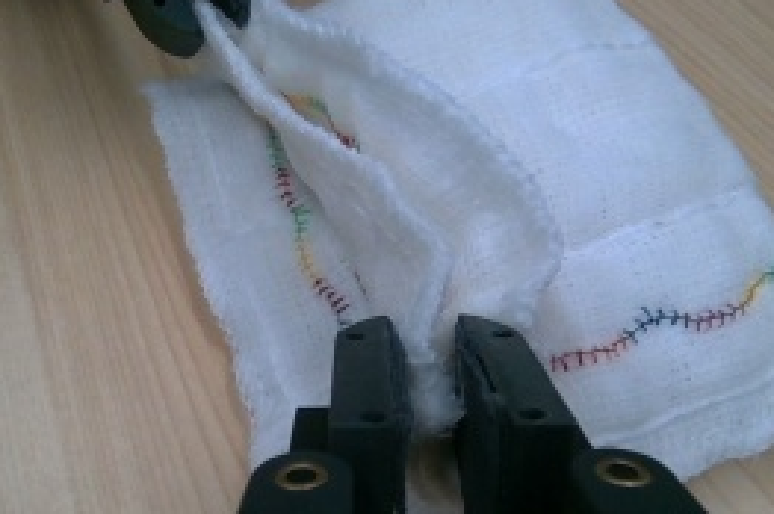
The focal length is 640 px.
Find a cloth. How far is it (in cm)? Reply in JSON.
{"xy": [453, 155], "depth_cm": 11.8}
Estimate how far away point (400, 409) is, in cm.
7.9
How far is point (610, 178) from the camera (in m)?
0.139
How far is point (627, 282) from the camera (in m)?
0.131
